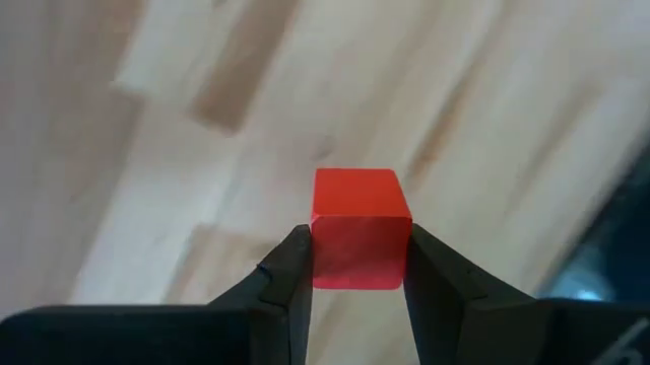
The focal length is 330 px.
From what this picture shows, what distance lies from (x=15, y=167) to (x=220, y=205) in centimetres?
6.1

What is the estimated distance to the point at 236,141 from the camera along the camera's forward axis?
0.392 feet

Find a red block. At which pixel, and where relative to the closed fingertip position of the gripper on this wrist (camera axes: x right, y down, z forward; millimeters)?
[358, 225], offset (-2, -8, -19)

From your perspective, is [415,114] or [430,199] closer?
[415,114]

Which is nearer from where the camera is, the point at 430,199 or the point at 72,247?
the point at 72,247

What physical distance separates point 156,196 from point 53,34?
0.054 meters

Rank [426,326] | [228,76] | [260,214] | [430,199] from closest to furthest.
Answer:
[426,326] → [228,76] → [260,214] → [430,199]

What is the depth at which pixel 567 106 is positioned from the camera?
19.5 centimetres

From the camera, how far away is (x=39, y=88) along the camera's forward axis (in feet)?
0.296

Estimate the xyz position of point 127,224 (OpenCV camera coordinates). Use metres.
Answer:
(-0.071, 0.014, 0.116)

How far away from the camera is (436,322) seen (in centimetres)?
7.5

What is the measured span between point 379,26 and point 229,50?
0.057 m

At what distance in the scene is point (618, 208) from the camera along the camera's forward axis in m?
0.289

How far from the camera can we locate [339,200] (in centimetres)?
9.6

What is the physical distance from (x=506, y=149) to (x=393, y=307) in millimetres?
116

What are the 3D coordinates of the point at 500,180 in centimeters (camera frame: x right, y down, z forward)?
(10.4, -0.3, 19.7)

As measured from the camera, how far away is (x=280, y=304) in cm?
6.3

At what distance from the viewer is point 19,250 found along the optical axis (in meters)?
0.104
